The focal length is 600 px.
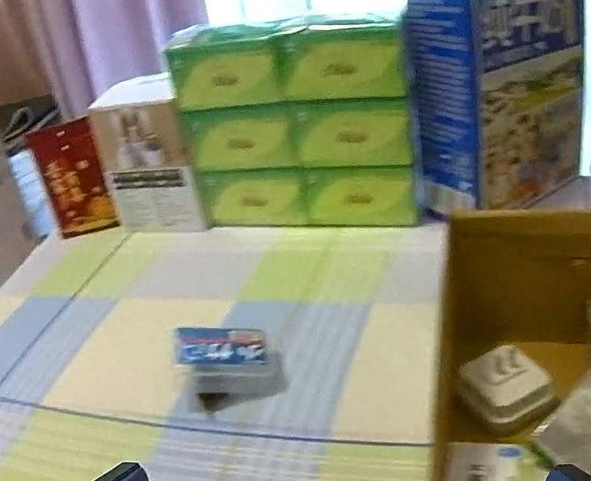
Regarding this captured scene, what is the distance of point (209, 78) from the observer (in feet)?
2.147

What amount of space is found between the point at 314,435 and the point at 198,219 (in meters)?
0.383

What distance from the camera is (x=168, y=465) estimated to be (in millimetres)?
450

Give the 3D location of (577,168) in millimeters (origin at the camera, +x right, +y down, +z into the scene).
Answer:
(368, -104, 736)

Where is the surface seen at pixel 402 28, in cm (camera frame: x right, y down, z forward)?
(10.2, -21.4, 57.7)

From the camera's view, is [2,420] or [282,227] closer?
[2,420]

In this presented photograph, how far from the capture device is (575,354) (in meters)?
0.469

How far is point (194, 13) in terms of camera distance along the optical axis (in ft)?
5.096

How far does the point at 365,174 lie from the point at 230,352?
10.93 inches

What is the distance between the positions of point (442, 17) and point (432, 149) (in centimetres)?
15.3

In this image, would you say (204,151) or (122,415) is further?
(204,151)

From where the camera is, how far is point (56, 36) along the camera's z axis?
1.620 metres

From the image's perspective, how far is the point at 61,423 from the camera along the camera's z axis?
51.0 centimetres

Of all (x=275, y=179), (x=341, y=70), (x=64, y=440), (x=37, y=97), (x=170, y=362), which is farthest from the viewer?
(x=37, y=97)

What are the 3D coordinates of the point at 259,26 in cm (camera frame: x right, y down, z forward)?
(-4.2, -23.6, 63.7)

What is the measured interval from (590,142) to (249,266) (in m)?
0.473

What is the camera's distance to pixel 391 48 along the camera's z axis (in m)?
0.583

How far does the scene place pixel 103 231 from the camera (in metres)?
0.819

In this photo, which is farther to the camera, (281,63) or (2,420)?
(281,63)

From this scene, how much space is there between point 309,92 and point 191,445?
1.238 ft

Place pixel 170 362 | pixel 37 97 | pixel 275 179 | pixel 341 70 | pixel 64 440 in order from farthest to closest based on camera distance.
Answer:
pixel 37 97 → pixel 275 179 → pixel 341 70 → pixel 170 362 → pixel 64 440

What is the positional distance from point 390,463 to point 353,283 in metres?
0.237

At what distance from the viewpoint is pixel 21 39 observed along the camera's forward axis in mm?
1714
